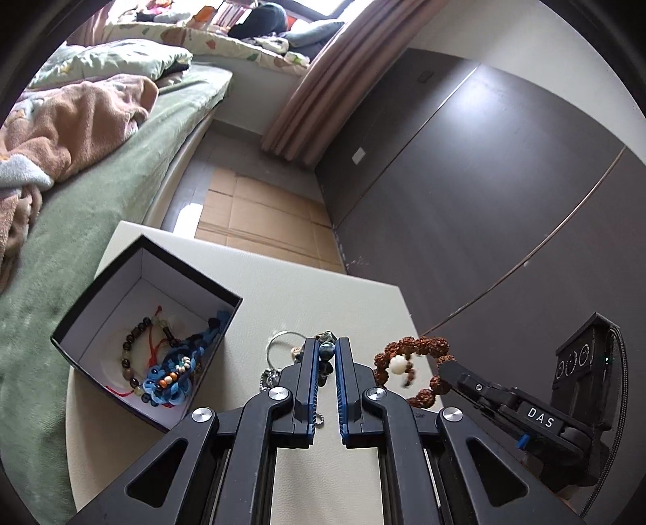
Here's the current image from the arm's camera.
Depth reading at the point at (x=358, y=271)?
about 1090 millimetres

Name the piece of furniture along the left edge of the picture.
It is a bed with a green cover.

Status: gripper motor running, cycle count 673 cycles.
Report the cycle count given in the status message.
The cycle count is 673 cycles.

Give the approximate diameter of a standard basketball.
About 24 centimetres

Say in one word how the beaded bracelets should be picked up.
Gently

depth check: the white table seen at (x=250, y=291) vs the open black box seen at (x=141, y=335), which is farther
the white table

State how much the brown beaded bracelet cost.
Can't tell from the photo.

